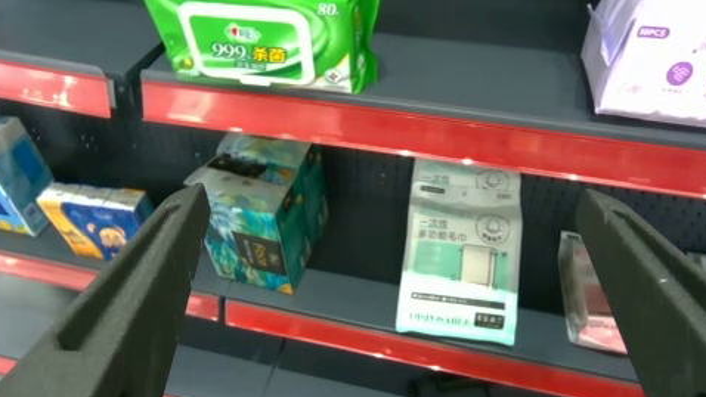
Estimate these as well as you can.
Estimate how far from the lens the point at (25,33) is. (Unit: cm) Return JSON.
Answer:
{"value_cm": 52.8}
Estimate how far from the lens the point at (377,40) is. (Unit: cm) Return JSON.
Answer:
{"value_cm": 53.5}
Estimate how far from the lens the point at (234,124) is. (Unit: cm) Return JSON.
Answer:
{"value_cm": 47.1}
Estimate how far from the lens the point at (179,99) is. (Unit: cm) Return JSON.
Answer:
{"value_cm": 47.2}
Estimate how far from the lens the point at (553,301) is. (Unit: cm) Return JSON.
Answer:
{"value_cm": 74.8}
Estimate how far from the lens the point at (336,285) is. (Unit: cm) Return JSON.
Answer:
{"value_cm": 75.5}
